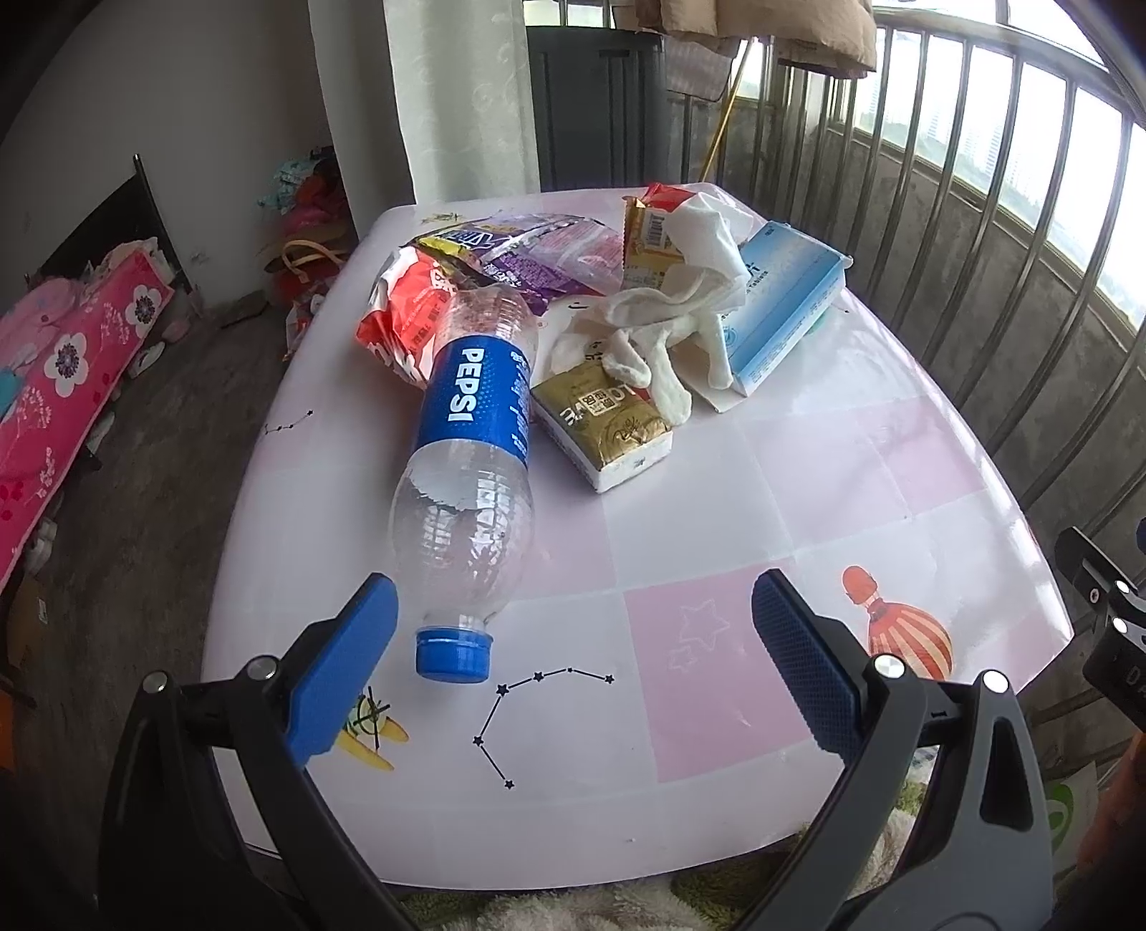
Prompt: At what distance from the camera does the dark cabinet located at (595, 109) appear?
Response: 799 millimeters

Prompt: At what distance from the camera does the blue box located at (781, 308) appear?
Response: 258 millimeters

Prompt: At what distance from the camera does the gold tissue pack located at (605, 426) appear?
Response: 232 millimeters

Prompt: At what distance from the camera does the empty Pepsi bottle located at (468, 488) appear?
Response: 178 millimeters

Prompt: At what distance from the camera does the curtain located at (458, 92) appear?
Response: 649 millimeters

Prompt: At what distance from the camera does the table located at (824, 488) appear?
Response: 234 millimeters

Prompt: The empty Pepsi bottle located at (468, 488) to the dark cabinet located at (595, 109), how far?
Response: 1043 millimeters

